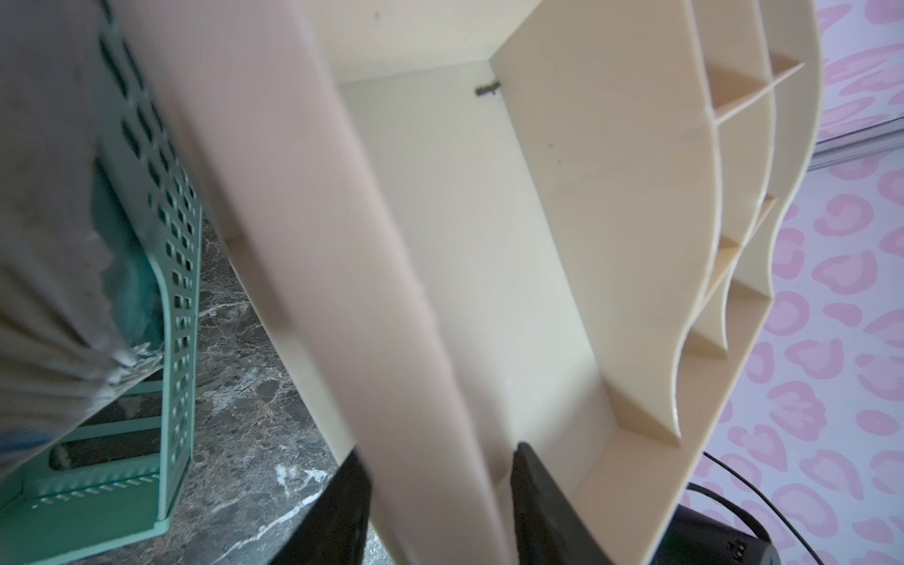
**Question:** From the tips of the fingers, how far is it to the organizer seen at [73, 512]?
**Answer:** I'd put it at 0.227 m.

